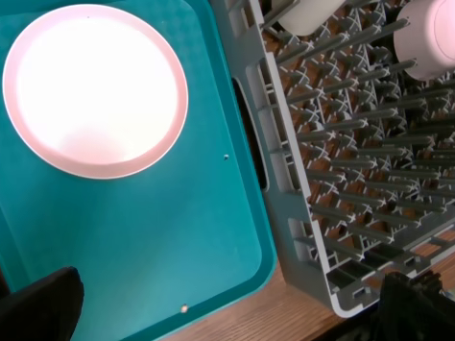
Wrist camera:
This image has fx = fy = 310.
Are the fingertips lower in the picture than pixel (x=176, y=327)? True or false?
False

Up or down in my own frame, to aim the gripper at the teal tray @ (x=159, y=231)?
Down

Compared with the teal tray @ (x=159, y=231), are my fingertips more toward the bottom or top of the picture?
Bottom

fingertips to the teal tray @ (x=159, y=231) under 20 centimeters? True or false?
False

